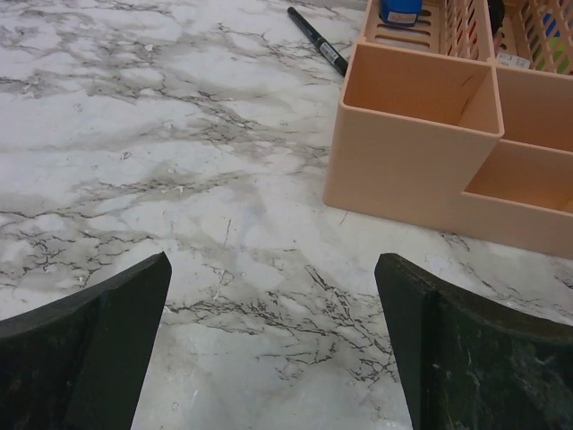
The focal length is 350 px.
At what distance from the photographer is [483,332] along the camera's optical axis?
0.233 feet

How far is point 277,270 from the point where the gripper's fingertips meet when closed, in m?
0.08

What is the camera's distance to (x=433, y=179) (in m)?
0.21

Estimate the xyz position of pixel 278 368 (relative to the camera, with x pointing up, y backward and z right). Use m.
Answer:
(-0.084, -0.194, -0.005)

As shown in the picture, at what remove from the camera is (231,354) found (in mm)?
197

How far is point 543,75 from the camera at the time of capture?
0.664 ft

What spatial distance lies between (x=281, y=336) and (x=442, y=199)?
13.0 cm

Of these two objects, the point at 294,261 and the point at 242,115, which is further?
the point at 242,115

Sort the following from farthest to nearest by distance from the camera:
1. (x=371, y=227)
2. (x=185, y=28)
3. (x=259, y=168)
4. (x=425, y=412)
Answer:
(x=185, y=28) > (x=259, y=168) > (x=371, y=227) > (x=425, y=412)

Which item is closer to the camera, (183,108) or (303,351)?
(303,351)

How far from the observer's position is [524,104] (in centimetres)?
21.8

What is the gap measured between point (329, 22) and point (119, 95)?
241 mm

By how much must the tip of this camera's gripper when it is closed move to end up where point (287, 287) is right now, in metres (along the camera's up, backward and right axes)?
(-0.026, -0.071, 0.007)

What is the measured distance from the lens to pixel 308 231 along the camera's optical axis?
0.797 ft

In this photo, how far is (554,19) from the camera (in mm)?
329

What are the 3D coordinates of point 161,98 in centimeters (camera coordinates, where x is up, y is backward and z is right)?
(10.6, -31.5, -11.4)

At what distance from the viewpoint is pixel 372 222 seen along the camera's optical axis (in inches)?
9.79

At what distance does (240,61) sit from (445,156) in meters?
0.24

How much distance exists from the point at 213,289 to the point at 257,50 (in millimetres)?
261

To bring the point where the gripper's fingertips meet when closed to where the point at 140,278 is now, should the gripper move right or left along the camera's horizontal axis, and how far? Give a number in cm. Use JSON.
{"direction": "left", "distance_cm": 4.3}

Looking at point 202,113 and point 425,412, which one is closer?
point 425,412

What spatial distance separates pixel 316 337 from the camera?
204 millimetres

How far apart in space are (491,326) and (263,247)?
0.570 feet

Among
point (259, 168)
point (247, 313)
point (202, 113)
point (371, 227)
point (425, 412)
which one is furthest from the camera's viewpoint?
point (202, 113)

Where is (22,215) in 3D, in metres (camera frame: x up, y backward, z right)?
(0.001, -0.243, -0.185)

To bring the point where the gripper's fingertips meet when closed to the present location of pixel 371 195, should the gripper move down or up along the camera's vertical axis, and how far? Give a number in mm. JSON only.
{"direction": "up", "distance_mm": 32}

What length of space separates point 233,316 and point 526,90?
223mm
